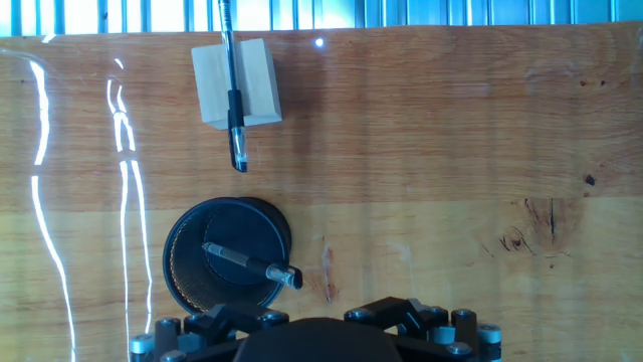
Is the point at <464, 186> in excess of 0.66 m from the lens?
no

